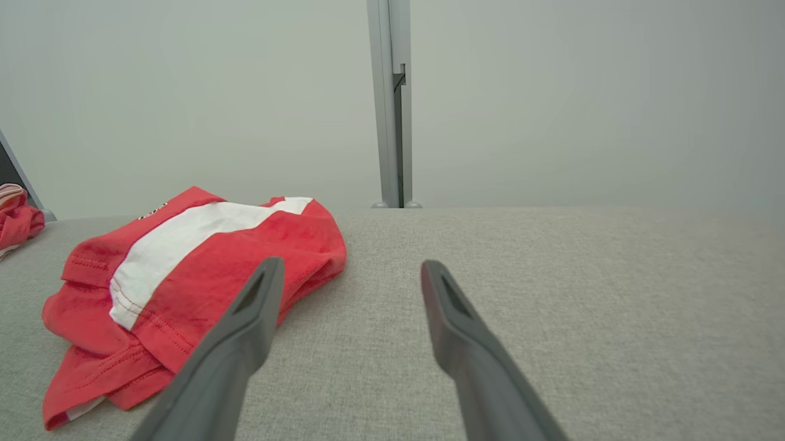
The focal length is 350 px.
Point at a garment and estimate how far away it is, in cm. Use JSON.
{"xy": [154, 277], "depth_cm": 22.4}
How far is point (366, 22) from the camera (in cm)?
57.1
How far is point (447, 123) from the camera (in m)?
0.63
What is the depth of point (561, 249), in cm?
30.7
